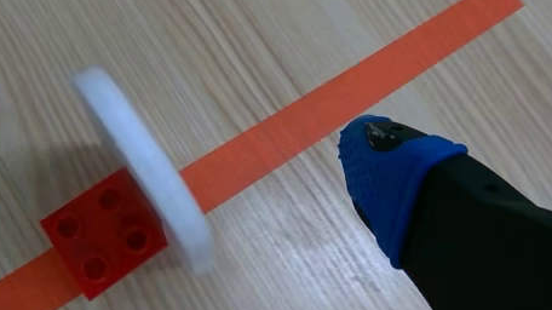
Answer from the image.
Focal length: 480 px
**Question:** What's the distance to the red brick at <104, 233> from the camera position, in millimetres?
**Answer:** 168 millimetres from the camera.

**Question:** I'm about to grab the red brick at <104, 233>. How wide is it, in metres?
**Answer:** Something like 0.036 metres.

